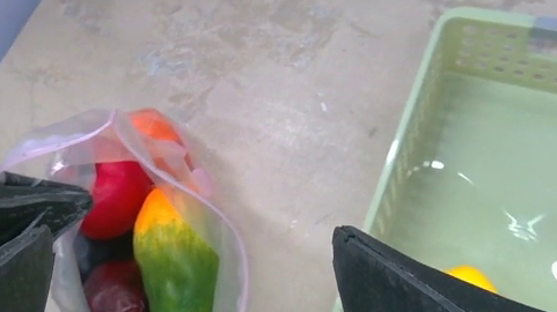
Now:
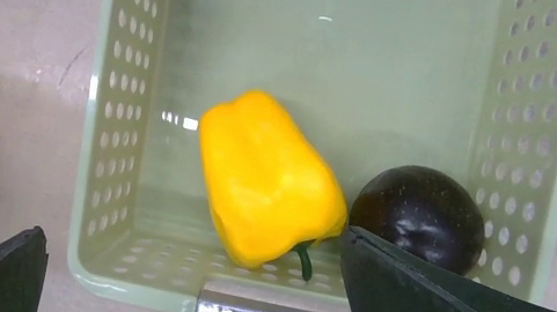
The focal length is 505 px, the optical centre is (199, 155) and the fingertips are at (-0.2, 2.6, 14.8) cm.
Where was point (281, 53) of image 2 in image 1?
[487, 248]
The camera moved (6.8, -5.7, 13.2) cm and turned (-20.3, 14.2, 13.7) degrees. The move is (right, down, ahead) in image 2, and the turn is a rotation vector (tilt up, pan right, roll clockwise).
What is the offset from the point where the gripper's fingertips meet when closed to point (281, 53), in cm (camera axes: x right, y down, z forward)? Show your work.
In image 1: (487, 248)
Lens distortion: small
Corrected for the turn = (487, 248) rotated by (20.3, -14.2, -13.7) degrees = (335, 16)
Disparity in x = 335 - 281 = 54 px
Pixels from centre = 335 - 199 = 136 px
Depth = (focal length * move right - pixels from centre * move ahead) / disparity = (505 * 6.8 - 136 * 13.2) / 54 = (3434 - 1795.2) / 54 = 1638.8 / 54 = 30.3 cm
Right of the camera = (x - centre x) * depth / focal length = (281 - 199) * 30.3 / 505 = 4.9 cm
Down from the camera = (y - centre y) * depth / focal length = (53 - 155) * 30.3 / 505 = -6.1 cm
Offset = (right, down, depth) - fingertips = (4.9, -6.1, 30.3) - (-0.2, 2.6, 14.8) = (5.1, -8.7, 15.5) cm
Between the fingers? no
